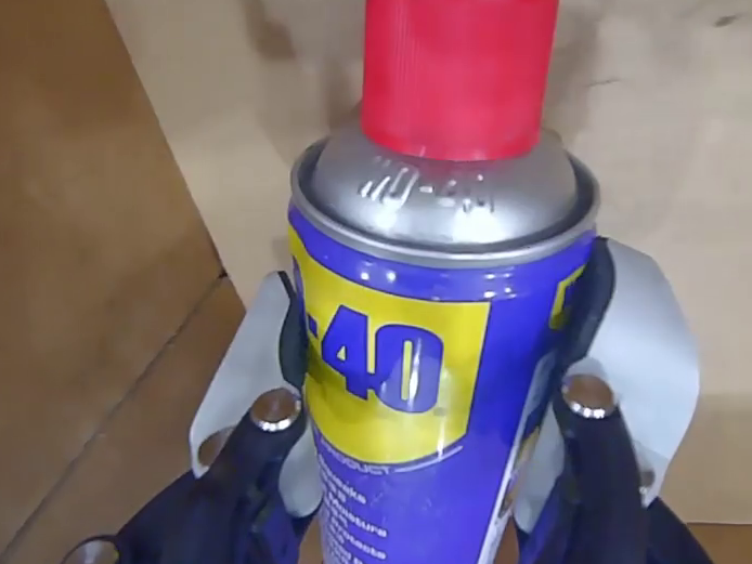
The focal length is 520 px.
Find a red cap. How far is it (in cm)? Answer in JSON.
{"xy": [463, 26], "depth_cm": 8.1}
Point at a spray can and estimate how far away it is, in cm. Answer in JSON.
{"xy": [443, 221], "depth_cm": 9.0}
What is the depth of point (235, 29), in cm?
13.5
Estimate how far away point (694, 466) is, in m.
0.197
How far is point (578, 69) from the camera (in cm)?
12.7
